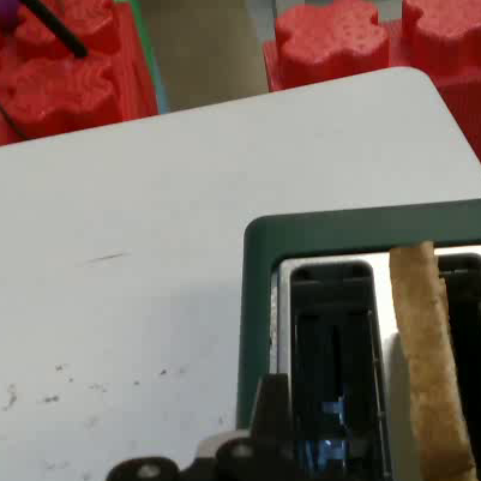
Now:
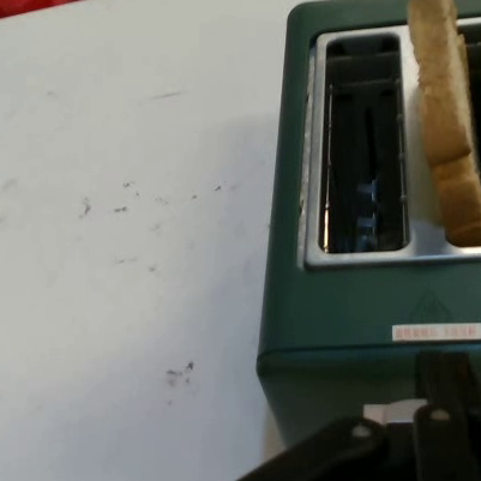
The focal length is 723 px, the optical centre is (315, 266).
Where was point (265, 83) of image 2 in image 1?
[216, 246]
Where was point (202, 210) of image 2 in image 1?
[144, 400]
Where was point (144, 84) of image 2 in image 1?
[83, 244]
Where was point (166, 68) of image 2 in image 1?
[107, 226]
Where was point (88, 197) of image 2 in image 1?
[14, 383]
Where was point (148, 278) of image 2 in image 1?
out of view
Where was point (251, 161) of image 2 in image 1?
[200, 339]
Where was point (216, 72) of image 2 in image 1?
[162, 232]
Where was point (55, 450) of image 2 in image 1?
out of view
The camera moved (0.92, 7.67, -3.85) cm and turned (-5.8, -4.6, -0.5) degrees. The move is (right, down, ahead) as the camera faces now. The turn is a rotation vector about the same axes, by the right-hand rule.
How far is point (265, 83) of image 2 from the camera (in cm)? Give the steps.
Same point in image 1: (216, 246)
Lens distortion: small
Without the rotation = (216, 246) rotated by (5.8, 4.6, 0.5) degrees = (275, 172)
Shift in y = 172 - 83 = 89 px
Pixels from centre = 172 - 266 = -94 px
Depth = (focal length * move down - pixels from centre * move ahead) / shift = (723 * 7.67 - (-94) * (-3.85)) / 89 = (5545.41 - 361.9) / 89 = 5183.51 / 89 = 58.2 cm
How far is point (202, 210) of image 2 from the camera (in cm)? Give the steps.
Same point in image 1: (144, 400)
Lens distortion: small
Without the rotation = (144, 400) rotated by (5.8, 4.6, 0.5) degrees = (205, 323)
Shift in y = 323 - 210 = 113 px
Pixels from centre = 323 - 266 = 57 px
Depth = (focal length * move down - pixels from centre * move ahead) / shift = (723 * 7.67 - 57 * (-3.85)) / 113 = (5545.41 - (-219.45)) / 113 = 5764.86 / 113 = 51.0 cm
